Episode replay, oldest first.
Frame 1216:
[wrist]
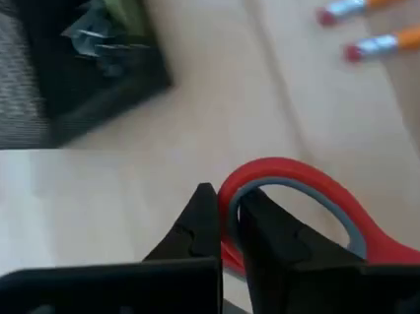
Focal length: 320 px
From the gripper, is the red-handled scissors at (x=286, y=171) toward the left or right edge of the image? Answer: Right
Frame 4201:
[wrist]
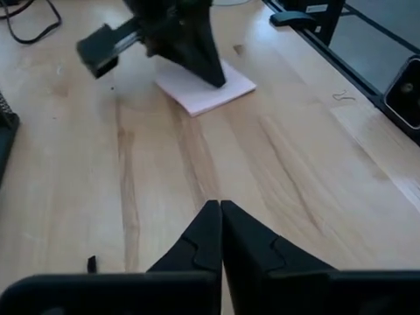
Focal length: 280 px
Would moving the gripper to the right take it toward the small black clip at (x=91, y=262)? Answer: Nope
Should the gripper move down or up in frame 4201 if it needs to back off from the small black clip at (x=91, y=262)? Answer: Up
